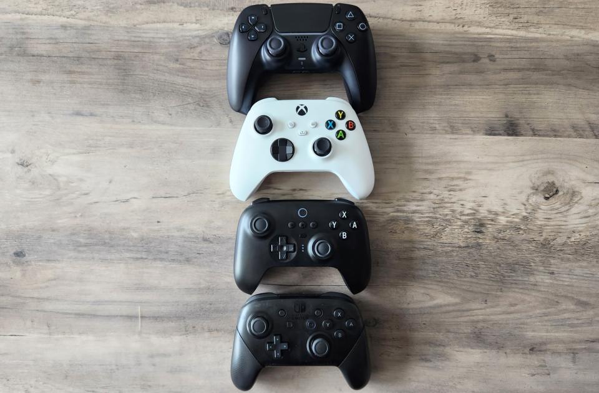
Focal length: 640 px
A straight line from the face button cluster near (349, 25) to the controller grip near (357, 364) would be 362 mm long.
The face button cluster near (349, 25) appears at a camera distance of 694 mm.
The camera sees the black game controller near (301, 49) at a depth of 691 mm.
The direct distance between the black game controller near (301, 49) and the white game controller near (302, 144) works out to 106 mm.
Measured in 3D, the distance from the surface at (470, 233) to the surface at (324, 223) is 167 mm.
Looking through the camera, the touchpad near (301, 17) is about 694 mm away.
